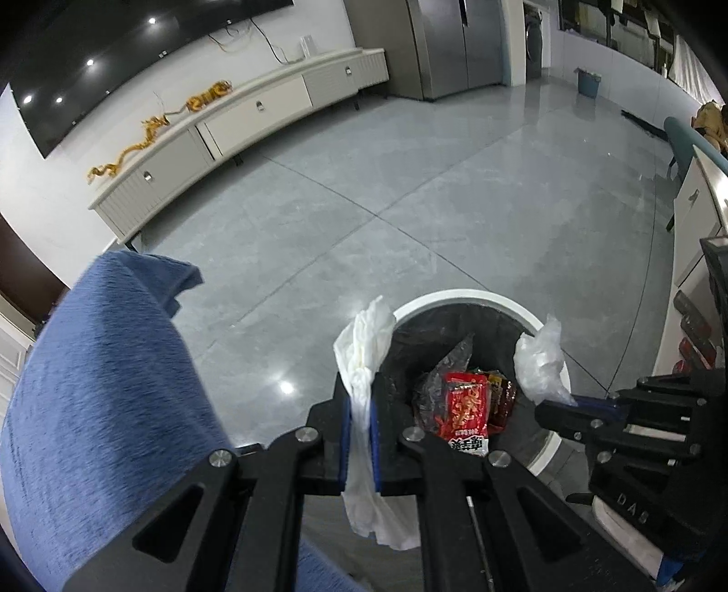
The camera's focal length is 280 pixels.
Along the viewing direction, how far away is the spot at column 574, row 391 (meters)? Roughly 0.434 m
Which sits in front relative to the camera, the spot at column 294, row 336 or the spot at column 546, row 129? The spot at column 294, row 336
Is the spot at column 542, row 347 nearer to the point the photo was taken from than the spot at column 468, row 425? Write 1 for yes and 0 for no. 1
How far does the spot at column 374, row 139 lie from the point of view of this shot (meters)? Roughly 1.111 m
